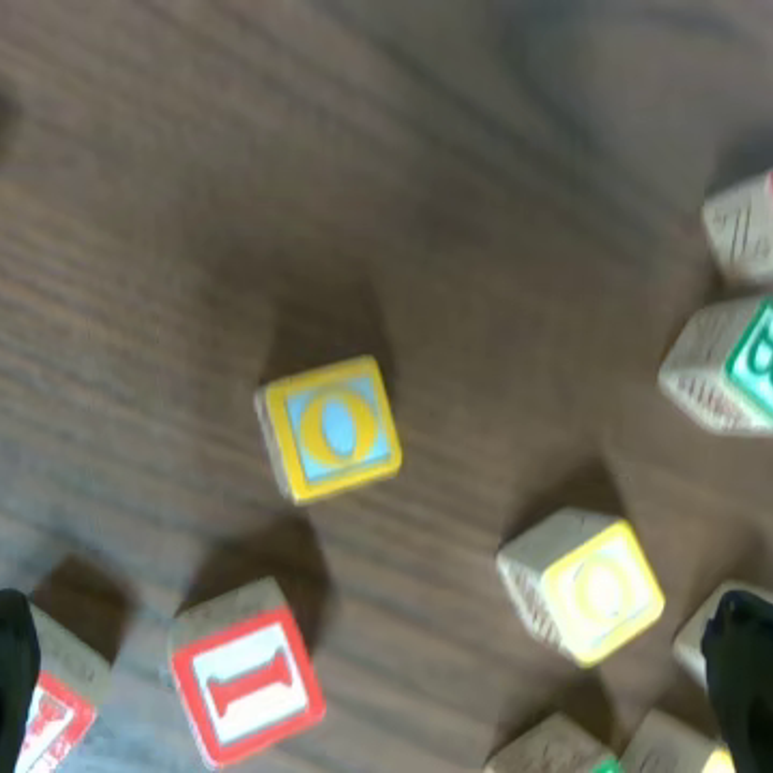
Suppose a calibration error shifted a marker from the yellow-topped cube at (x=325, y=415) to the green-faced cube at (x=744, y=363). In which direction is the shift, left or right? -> Right
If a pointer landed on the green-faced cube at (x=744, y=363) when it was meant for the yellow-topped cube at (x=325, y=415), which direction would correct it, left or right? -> Left
